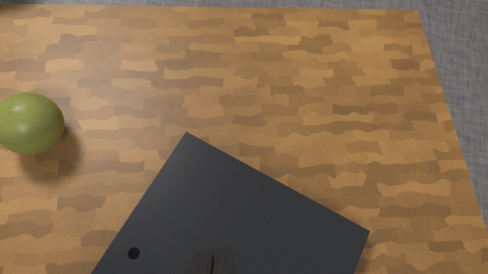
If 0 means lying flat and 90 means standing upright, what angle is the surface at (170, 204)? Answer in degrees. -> 0 degrees
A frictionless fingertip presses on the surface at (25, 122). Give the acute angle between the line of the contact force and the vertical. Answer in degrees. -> 30 degrees
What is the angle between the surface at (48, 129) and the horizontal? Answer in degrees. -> 65 degrees
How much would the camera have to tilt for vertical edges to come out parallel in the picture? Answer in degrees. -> 67 degrees
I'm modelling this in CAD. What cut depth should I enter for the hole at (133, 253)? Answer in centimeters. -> 1 cm
